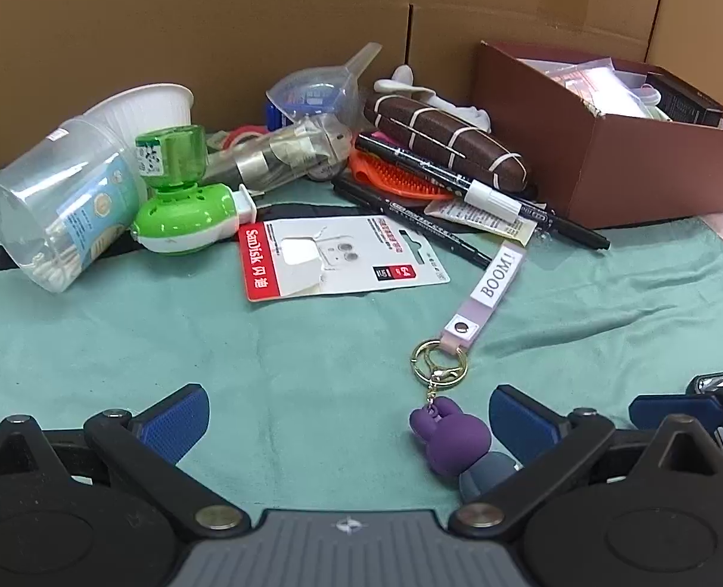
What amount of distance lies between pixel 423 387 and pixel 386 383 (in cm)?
1.9

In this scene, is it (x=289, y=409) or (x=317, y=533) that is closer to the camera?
(x=317, y=533)

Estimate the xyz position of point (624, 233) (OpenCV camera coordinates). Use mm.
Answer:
(230, -50, 334)

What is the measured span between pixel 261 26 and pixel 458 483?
14.68 inches

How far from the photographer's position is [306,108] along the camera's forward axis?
0.332 metres

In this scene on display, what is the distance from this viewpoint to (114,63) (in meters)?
0.312

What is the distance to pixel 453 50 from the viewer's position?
15.07 inches

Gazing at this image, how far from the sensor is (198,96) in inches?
14.18

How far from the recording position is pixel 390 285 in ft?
0.865

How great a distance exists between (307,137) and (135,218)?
0.446 ft

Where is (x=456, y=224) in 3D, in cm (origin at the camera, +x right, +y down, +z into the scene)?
(7.1, -5.0, 31.9)

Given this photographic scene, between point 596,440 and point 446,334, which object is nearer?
point 596,440

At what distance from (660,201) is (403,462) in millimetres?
332

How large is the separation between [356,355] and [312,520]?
0.551 ft

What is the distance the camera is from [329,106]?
33.4cm

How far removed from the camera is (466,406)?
0.683 ft

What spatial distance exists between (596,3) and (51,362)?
0.589m

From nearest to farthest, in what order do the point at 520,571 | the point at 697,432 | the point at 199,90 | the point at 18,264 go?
the point at 520,571, the point at 697,432, the point at 18,264, the point at 199,90

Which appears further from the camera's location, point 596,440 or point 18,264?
point 18,264

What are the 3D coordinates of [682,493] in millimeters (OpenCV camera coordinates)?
(53, 33, 52)

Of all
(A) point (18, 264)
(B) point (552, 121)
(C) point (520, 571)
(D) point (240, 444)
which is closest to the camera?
(C) point (520, 571)

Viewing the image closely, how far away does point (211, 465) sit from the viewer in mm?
174

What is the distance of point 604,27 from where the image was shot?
0.384 m
